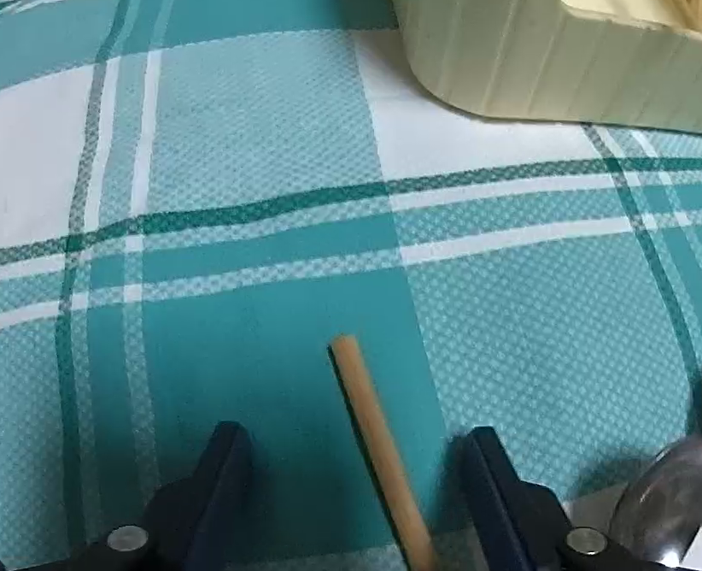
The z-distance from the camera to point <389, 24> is 18.6 cm.
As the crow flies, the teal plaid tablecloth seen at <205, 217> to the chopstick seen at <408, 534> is 10.0 cm.
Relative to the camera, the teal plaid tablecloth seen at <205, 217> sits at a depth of 14.6 cm.
